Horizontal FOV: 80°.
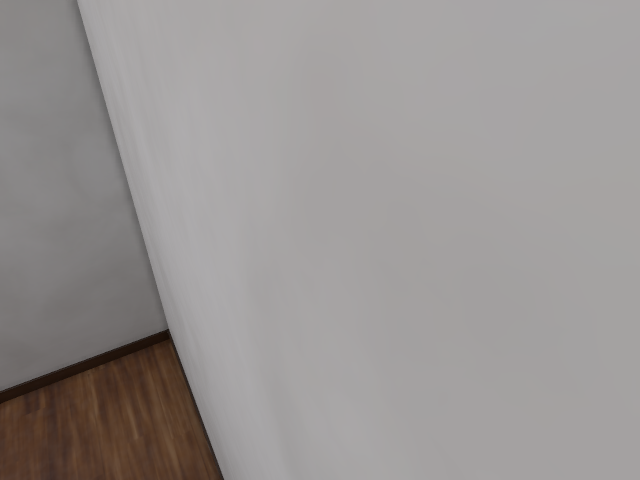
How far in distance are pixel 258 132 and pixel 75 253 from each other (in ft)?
5.843

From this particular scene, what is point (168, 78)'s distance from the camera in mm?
394

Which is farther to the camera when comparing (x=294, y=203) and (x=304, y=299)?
(x=304, y=299)

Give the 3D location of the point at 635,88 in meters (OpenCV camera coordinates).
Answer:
(0.057, -0.027, 0.069)

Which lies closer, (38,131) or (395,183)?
(395,183)

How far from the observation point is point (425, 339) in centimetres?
14.3

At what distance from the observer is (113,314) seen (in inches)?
77.49

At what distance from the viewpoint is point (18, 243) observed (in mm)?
1524

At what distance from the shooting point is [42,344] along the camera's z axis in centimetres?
185.1

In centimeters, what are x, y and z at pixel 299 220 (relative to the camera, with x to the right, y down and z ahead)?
(-1.1, -1.1, 21.2)

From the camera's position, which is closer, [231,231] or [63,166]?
[231,231]

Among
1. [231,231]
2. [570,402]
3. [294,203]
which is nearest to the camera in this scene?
[570,402]

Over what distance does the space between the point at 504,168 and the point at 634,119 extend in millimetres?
28

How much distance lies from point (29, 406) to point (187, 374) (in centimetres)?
83.2

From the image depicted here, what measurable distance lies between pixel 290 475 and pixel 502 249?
0.423m

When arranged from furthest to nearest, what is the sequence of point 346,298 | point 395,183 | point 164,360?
point 164,360
point 346,298
point 395,183

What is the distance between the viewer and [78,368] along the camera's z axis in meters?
2.039

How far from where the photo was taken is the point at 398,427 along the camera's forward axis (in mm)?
181

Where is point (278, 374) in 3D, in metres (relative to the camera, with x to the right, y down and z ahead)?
(-0.038, 0.122, 0.347)

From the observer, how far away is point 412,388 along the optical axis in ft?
0.527

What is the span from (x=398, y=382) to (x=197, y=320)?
702 millimetres

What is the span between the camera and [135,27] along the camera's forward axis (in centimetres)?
47.2

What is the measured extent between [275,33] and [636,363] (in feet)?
0.583
